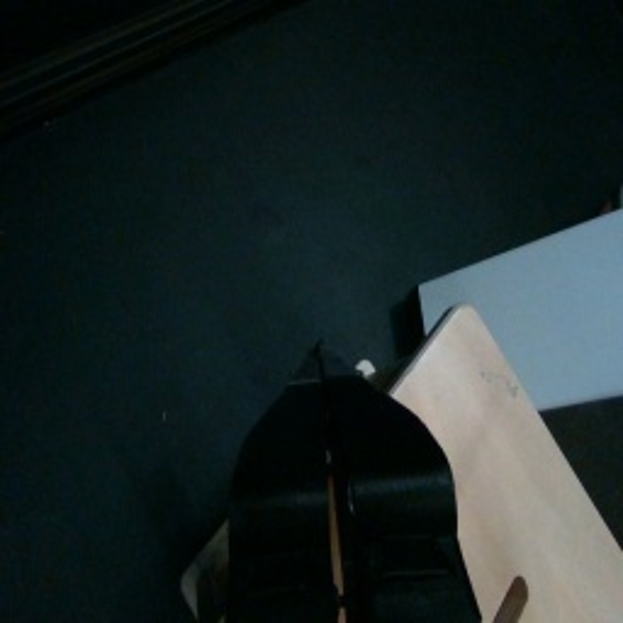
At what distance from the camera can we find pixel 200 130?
27.6cm

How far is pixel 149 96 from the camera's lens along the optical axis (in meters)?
0.270

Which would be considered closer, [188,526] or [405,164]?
[188,526]

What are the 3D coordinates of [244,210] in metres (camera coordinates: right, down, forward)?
(-0.049, -0.056, 0.273)

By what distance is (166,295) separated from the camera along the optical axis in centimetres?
24.6

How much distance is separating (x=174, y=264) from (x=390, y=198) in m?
0.172

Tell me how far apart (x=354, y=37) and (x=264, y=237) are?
17.0 cm

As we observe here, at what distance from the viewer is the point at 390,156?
12.58 inches

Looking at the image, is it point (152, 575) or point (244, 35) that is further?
point (244, 35)

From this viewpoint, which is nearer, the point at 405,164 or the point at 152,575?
the point at 152,575

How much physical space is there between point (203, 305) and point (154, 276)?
34 mm

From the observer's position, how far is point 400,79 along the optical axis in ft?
1.116

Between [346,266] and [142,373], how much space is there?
15.1 centimetres

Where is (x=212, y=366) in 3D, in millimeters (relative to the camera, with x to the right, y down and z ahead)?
(-64, 25, 246)

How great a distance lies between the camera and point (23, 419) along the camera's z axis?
0.211m

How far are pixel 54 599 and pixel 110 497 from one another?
0.044m

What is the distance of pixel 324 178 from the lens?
0.297m

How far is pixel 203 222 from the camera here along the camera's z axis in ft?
0.861

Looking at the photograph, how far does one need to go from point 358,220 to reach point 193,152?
0.420 ft

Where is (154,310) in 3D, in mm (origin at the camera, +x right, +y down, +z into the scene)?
(-101, -2, 242)

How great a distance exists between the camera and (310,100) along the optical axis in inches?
12.10
